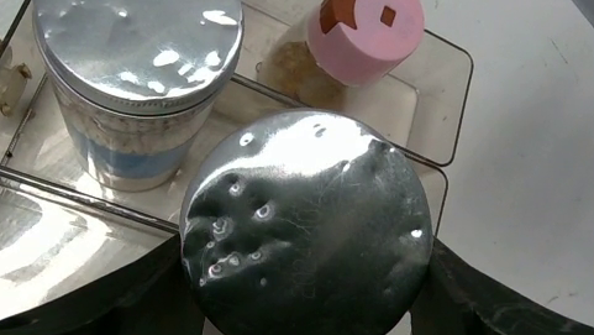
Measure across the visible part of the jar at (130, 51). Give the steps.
Actual size ≈ 5.7 cm
Edges: (51, 80), (242, 12)
Size in the image = √((242 - 51)² + (80 - 12)²) = 203 px
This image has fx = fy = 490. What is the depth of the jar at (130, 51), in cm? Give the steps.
Depth = focal length × actual size / size in the image = 490 × 5.7 / 203 = 13.8 cm
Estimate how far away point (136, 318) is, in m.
0.088
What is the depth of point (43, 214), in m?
0.252
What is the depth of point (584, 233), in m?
0.397
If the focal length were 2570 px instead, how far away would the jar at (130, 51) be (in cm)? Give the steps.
Depth = focal length × actual size / size in the image = 2570 × 5.7 / 203 = 72.2 cm
